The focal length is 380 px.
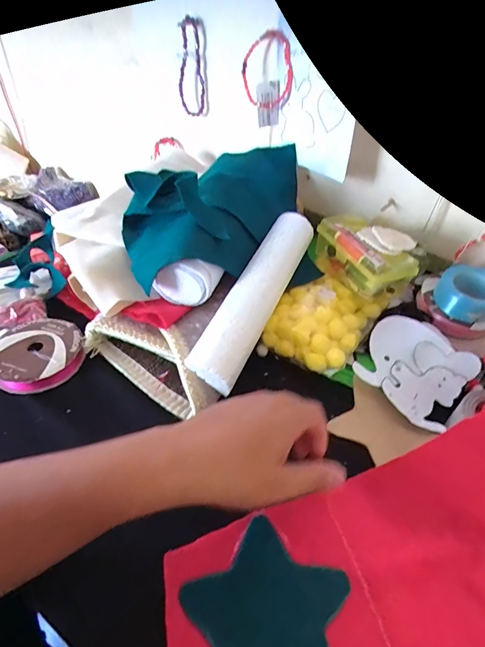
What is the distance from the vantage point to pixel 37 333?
44.0 centimetres

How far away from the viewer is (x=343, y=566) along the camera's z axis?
0.945ft

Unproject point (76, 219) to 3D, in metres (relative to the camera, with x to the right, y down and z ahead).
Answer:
(-0.229, -0.143, 0.522)

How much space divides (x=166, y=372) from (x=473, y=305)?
1.177 ft

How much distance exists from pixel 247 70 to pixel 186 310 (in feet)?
1.131

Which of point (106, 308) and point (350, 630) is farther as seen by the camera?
point (106, 308)

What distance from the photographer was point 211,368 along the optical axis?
0.355 meters

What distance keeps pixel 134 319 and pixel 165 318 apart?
37 mm

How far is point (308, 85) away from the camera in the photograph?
1.623 feet

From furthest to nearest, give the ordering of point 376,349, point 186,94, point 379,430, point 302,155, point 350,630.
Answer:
1. point 186,94
2. point 302,155
3. point 376,349
4. point 379,430
5. point 350,630

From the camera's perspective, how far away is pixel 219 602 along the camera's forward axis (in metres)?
0.273

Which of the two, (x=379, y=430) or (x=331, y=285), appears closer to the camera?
(x=379, y=430)

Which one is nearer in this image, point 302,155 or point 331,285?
point 331,285

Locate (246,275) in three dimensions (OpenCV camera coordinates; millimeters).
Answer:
(4, -55, 431)

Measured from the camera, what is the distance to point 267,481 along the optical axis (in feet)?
0.843

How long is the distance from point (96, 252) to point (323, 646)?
445 millimetres

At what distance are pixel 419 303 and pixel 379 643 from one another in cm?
35.6

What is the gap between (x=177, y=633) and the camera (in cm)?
26.0

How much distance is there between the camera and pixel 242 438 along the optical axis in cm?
26.2

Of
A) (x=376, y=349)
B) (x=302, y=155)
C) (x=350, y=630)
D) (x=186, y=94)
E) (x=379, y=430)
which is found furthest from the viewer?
(x=186, y=94)

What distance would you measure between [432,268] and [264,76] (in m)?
0.351

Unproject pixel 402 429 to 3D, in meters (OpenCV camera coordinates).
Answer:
(0.160, 0.106, 0.378)

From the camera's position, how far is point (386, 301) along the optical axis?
47.6cm
